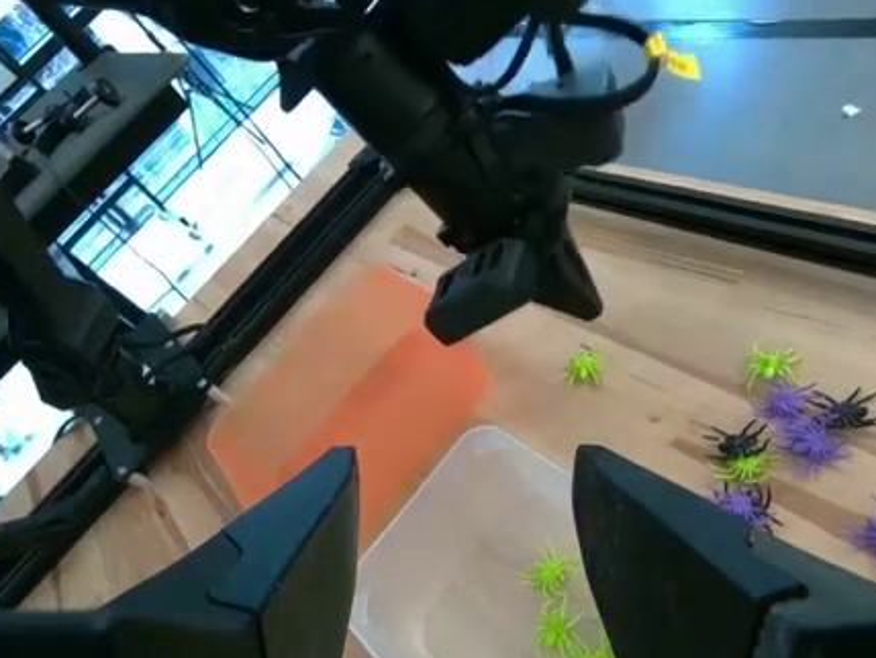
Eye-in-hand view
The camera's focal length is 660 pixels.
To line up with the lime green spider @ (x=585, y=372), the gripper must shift right.
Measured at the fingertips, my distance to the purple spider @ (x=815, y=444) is 29 centimetres.
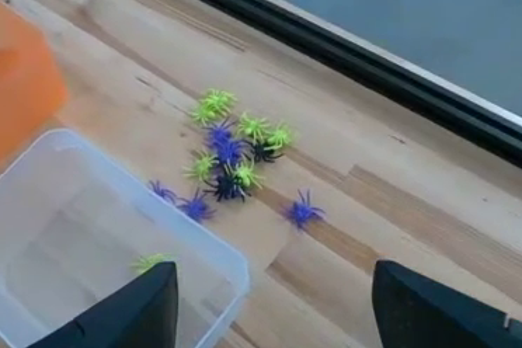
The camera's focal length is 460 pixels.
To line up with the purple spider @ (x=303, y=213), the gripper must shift right.
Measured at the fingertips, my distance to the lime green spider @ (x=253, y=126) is 29 centimetres.
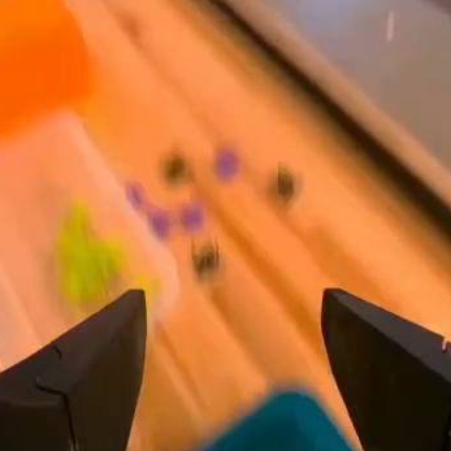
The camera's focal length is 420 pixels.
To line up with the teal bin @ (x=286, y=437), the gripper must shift right.
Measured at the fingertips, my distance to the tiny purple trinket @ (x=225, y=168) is 28 centimetres.
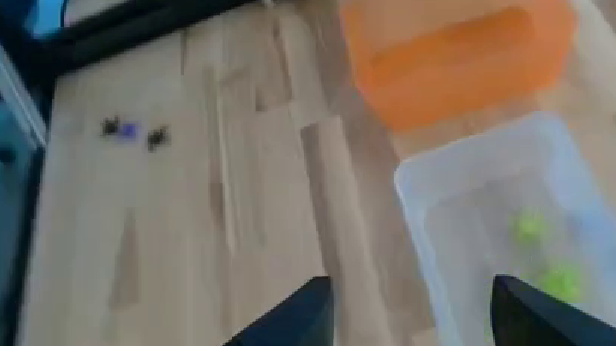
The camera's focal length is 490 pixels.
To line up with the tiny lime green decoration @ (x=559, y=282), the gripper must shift right.
